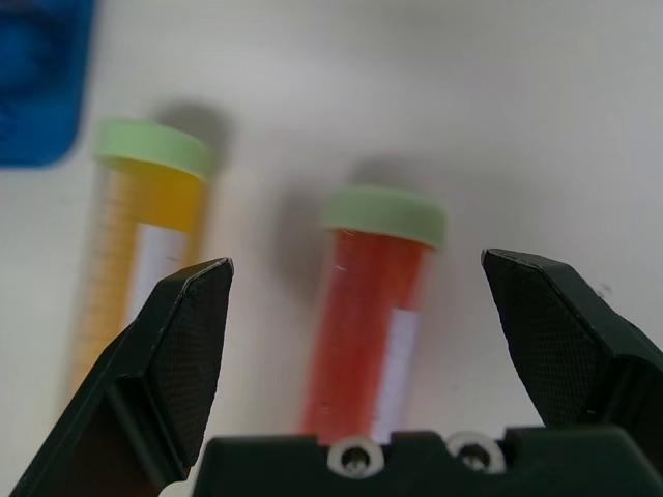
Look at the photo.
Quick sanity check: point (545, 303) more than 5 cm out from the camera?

yes

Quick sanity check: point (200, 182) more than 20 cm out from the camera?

no

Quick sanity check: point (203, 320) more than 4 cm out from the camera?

yes

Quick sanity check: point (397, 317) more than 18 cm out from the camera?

no

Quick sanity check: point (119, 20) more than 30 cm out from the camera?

no

